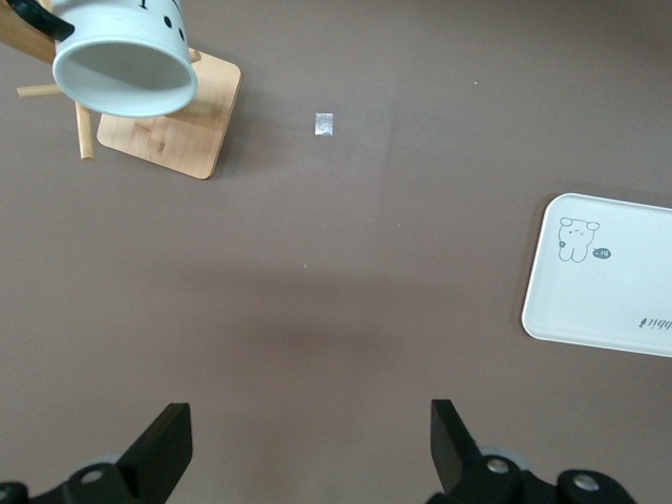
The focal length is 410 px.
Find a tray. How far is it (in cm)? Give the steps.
Pixel: (601, 278)
Edge pixels: (595, 345), (615, 201)
Size in the image = sqrt((615 - 595)^2 + (345 - 201)^2) = 145 px
Actual size: about 21.9 cm
Depth = focal length * actual size / size in the image = 410 * 21.9 / 145 = 61.9 cm
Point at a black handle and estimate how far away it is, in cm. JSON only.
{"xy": [53, 28], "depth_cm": 25.5}
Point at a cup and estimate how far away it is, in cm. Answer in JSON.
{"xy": [122, 63], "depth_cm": 30.0}
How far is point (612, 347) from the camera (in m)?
0.618
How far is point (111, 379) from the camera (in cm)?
61.5
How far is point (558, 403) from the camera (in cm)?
63.5
